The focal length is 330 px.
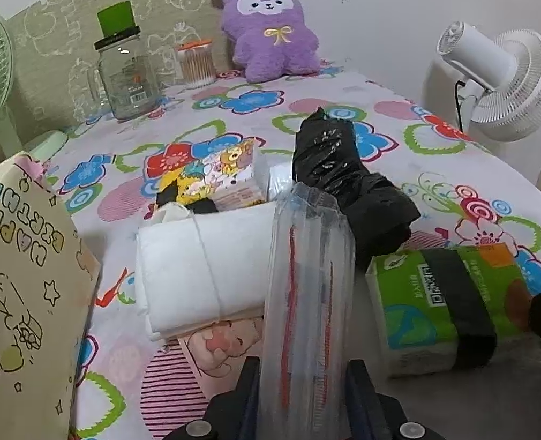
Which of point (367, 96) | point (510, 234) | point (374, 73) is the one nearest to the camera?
point (510, 234)

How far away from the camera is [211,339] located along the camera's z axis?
13.6 cm

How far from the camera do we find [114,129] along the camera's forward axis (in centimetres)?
44.0

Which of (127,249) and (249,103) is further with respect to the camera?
(249,103)

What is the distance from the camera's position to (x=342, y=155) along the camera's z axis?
0.610ft

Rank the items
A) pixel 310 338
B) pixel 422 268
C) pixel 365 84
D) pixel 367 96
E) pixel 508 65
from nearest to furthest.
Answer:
pixel 310 338 → pixel 422 268 → pixel 367 96 → pixel 365 84 → pixel 508 65

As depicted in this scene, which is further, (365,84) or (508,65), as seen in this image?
(508,65)

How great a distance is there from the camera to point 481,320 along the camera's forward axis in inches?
4.15

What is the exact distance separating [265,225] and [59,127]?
1.970ft

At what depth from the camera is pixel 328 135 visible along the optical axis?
19.5cm

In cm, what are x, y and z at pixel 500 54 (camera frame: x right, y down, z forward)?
(43.4, -36.1, 48.1)

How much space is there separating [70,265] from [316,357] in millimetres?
146

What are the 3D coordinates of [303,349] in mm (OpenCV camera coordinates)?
(10, 41, 98)

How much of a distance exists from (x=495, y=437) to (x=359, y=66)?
70.7 cm

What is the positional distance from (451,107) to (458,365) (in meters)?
0.84

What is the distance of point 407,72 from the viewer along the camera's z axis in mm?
675

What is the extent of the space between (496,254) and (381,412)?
0.323 ft

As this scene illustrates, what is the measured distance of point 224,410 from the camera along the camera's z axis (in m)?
0.08

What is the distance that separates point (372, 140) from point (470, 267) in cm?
17.9

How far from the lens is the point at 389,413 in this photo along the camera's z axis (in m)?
0.07

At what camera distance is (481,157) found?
244mm

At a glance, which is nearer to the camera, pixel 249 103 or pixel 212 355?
pixel 212 355

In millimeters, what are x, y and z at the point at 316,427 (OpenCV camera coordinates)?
(14, 65, 88)
